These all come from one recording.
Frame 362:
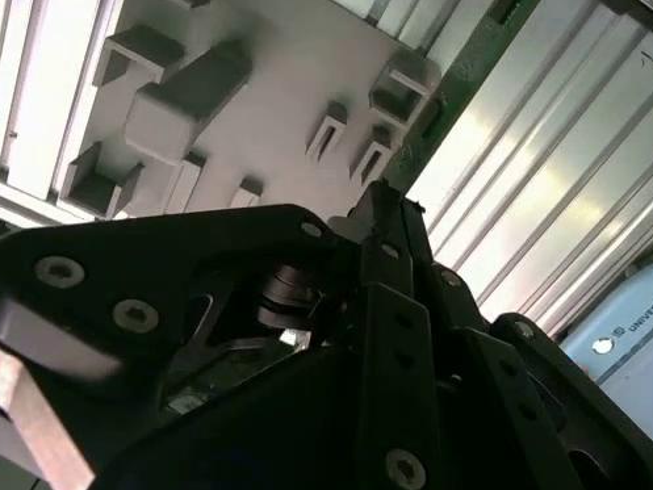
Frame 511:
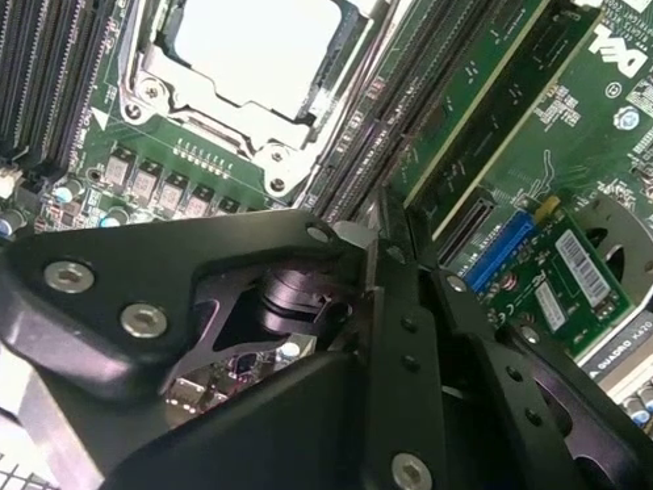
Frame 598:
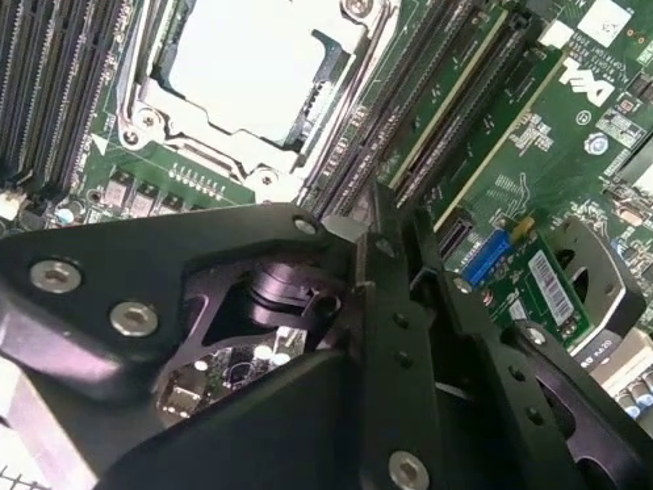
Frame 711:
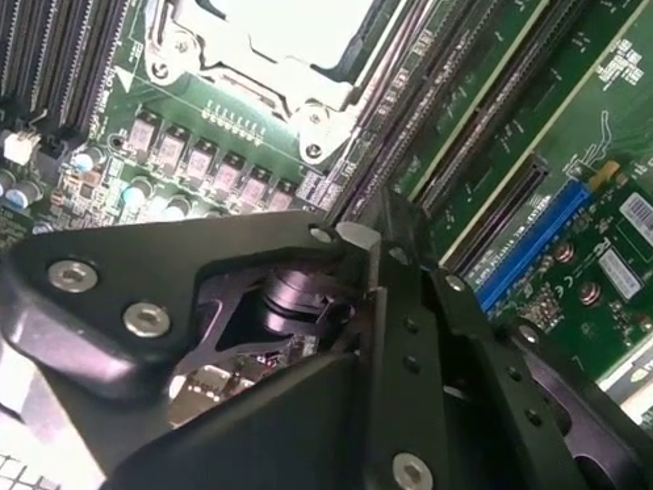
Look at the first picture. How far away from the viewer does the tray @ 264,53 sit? Approximately 35.3cm.
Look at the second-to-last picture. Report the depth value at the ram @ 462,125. Approximately 18.0cm.
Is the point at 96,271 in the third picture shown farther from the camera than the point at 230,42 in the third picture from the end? No.
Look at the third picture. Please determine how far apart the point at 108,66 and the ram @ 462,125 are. Approximately 12.5cm.
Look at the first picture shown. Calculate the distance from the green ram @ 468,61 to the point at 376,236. Approximately 8.0cm.
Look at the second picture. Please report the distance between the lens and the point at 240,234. Approximately 10.4cm.
